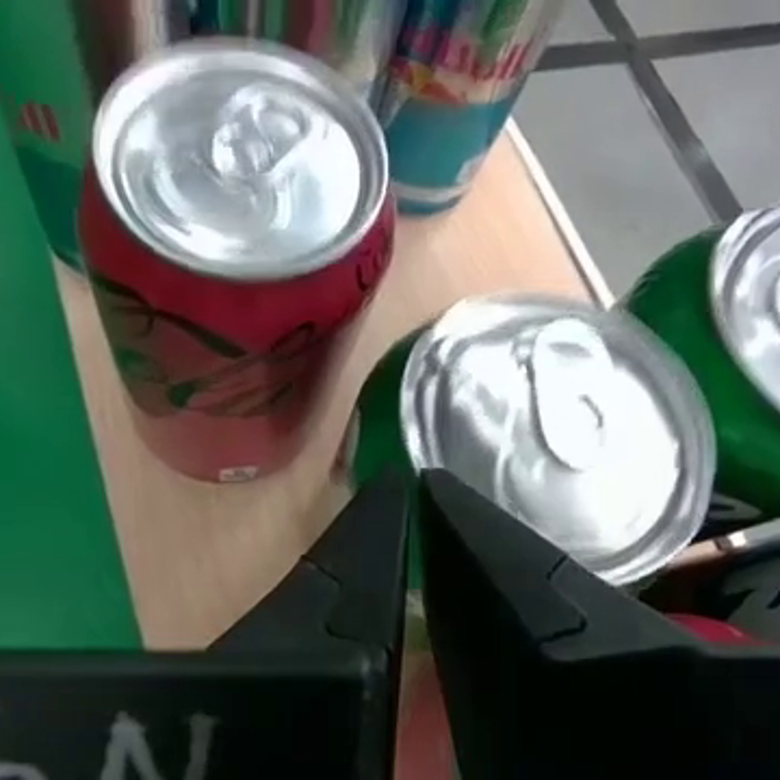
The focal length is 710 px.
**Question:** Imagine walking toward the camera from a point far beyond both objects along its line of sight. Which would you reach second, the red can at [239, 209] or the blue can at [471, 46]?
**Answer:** the red can

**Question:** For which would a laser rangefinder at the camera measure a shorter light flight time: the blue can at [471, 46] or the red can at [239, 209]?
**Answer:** the red can

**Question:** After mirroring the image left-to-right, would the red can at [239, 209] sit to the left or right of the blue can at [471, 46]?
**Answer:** right

